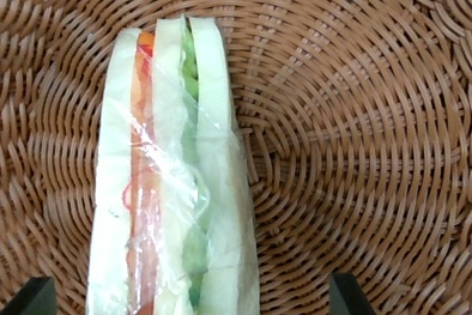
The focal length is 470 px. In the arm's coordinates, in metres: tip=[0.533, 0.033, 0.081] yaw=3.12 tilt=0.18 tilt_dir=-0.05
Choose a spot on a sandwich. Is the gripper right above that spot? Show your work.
Sandwich: pixel (173, 260)
Spot straight below the gripper: (189, 260)
Error right in the image ≈ 0.000 m
Error up in the image ≈ 0.010 m
Image right, in the arm's axes = (cos(yaw), sin(yaw)) = (cos(3.12), sin(3.12)) = (-1.000, 0.022)
Image up, in the arm's axes = (-sin(yaw), cos(yaw)) = (-0.022, -1.000)
Move = error right * image right + error up * image up = 0.000 * (-1.000, 0.022) + 0.010 * (-0.022, -1.000) = (0.000, -0.010) m
New position = tip + move = (0.533, 0.033) + (0.000, -0.010) = (0.533, 0.023) m
Distance to move = sqrt(0.000^2 + (-0.010)^2) = 0.010 m
Lined up (within 0.02 m)? 0.010 < 0.02, so yes
